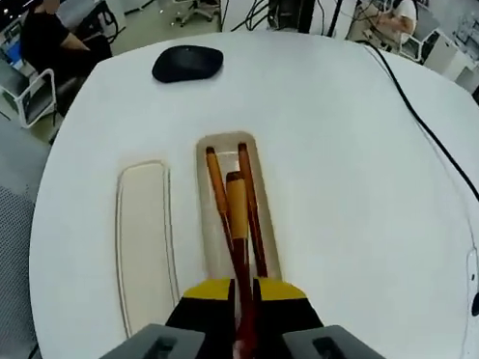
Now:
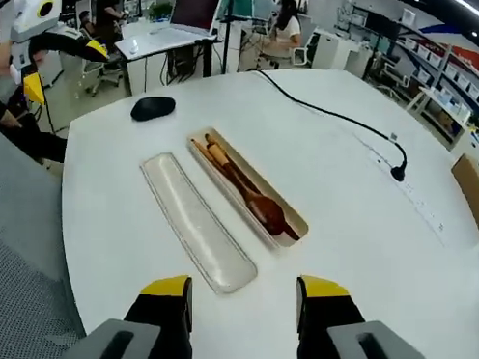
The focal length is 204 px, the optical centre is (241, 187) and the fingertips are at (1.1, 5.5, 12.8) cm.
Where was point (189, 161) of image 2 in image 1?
[186, 187]
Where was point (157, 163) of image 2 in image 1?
[141, 174]
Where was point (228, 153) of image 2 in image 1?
[257, 206]
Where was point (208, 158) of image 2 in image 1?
[215, 202]
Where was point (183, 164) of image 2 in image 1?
[175, 189]
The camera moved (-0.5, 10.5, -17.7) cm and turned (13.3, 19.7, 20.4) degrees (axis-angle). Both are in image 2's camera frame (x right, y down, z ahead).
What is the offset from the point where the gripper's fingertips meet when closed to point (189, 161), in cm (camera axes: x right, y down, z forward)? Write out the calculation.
Same point in image 1: (186, 187)
Lens distortion: small
Corrected for the turn = (186, 187) rotated by (-13.3, -19.7, -20.4) degrees = (110, 277)
Shift in y = 277 - 161 = 116 px
Pixels from centre = 277 - 187 = 90 px
Depth = (focal length * move down - pixels from centre * move ahead) / shift = (204 * 10.5 - 90 * (-17.7)) / 116 = (2142 - (-1593)) / 116 = 3735 / 116 = 32.2 cm
Right of the camera = (x - centre x) * depth / focal length = (189 - 241) * 32.2 / 204 = -8.2 cm
Down from the camera = (y - centre y) * depth / focal length = (161 - 187) * 32.2 / 204 = -4.1 cm
From the fingertips = (right, down, depth) - fingertips = (-8.2, -4.1, 32.2) - (1.1, 5.5, 12.8) = (-9.3, -9.6, 19.4) cm
If I closed now, would that point be between the fingertips? no
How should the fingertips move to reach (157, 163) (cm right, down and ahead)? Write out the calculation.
Same point in image 1: (141, 174)
Lens distortion: small
Corrected for the turn = (141, 174) rotated by (-13.3, -19.7, -20.4) degrees = (38, 288)
Shift in y = 288 - 163 = 125 px
Pixels from centre = 288 - 187 = 101 px
Depth = (focal length * move down - pixels from centre * move ahead) / shift = (204 * 10.5 - 101 * (-17.7)) / 125 = (2142 - (-1787.7)) / 125 = 3929.7 / 125 = 31.4 cm
Right of the camera ≈ -13.7 cm
Down from the camera ≈ -3.8 cm
From the fingertips = (right, down, depth) - fingertips = (-13.7, -3.8, 31.4) - (1.1, 5.5, 12.8) = (-14.8, -9.3, 18.6) cm
If I closed now, would that point be between the fingertips? no
